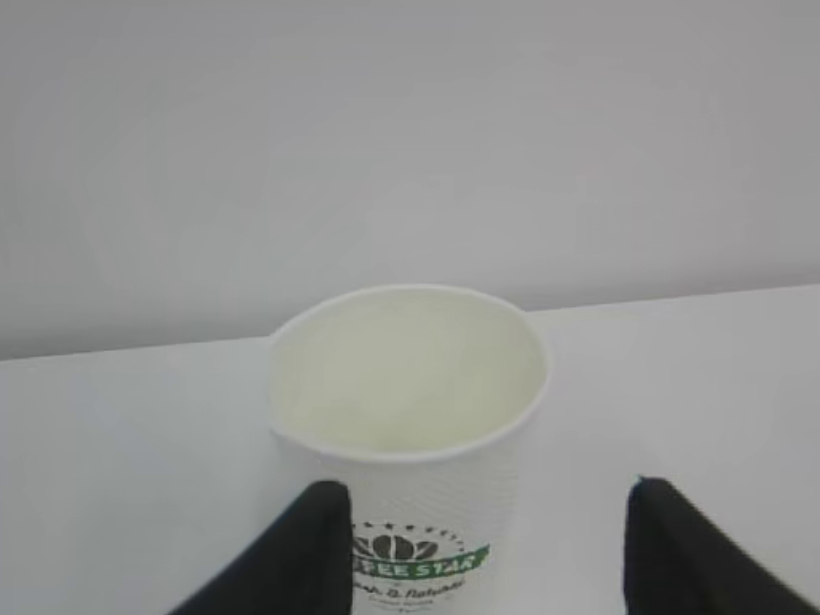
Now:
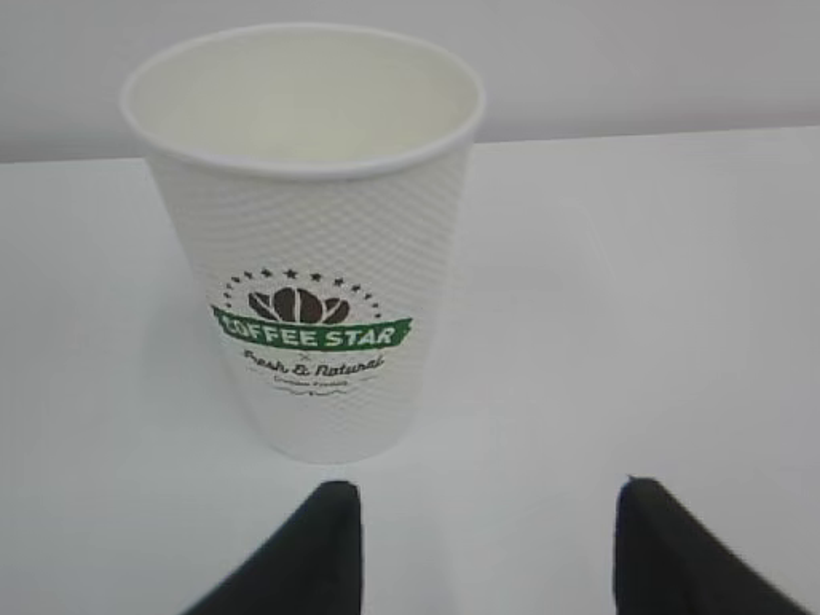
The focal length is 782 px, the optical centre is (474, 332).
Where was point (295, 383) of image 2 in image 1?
[388, 602]
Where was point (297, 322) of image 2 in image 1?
[392, 559]
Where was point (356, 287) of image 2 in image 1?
[444, 532]
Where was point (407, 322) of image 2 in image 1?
[486, 549]
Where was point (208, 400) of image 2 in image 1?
hidden
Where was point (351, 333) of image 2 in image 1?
[438, 565]
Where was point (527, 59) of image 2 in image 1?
[580, 240]
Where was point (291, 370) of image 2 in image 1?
[384, 593]
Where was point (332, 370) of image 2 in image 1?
[420, 593]
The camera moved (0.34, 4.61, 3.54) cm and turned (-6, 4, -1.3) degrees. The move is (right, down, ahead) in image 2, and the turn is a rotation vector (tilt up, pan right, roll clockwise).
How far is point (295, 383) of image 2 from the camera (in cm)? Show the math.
Match in image 1: (388, 602)
Lens distortion: small
Without the rotation = (388, 602) rotated by (6, -4, 1.3) degrees = (331, 513)
Disparity in y = 513 - 383 = 130 px
Pixels from centre = 513 - 332 = 181 px
Depth = (focal length · move down - pixels from centre · move ahead) / disparity = (782 · 4.61 - 181 · 3.54) / 130 = (3605.02 - 640.74) / 130 = 2964.28 / 130 = 22.8 cm
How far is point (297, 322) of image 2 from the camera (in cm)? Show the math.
Match in image 1: (392, 559)
Lens distortion: small
Without the rotation = (392, 559) rotated by (6, -4, 1.3) degrees = (335, 472)
Disparity in y = 472 - 322 = 150 px
Pixels from centre = 472 - 332 = 140 px
Depth = (focal length · move down - pixels from centre · move ahead) / disparity = (782 · 4.61 - 140 · 3.54) / 150 = (3605.02 - 495.6) / 150 = 3109.42 / 150 = 20.7 cm
